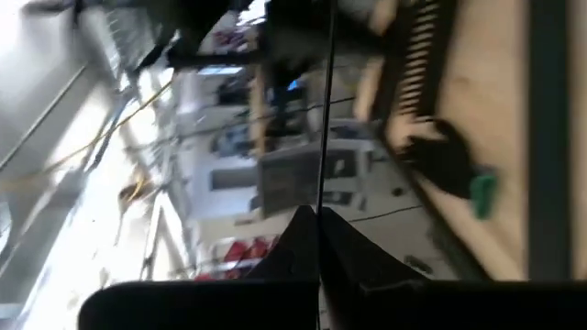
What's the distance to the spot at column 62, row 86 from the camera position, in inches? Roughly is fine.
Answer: 126
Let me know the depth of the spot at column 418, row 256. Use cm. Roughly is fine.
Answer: 218
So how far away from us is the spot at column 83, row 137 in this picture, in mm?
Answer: 3386
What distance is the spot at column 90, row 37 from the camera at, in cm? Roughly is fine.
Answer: 351
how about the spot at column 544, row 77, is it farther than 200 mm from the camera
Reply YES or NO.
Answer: YES
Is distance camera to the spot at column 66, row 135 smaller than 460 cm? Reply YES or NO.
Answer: YES
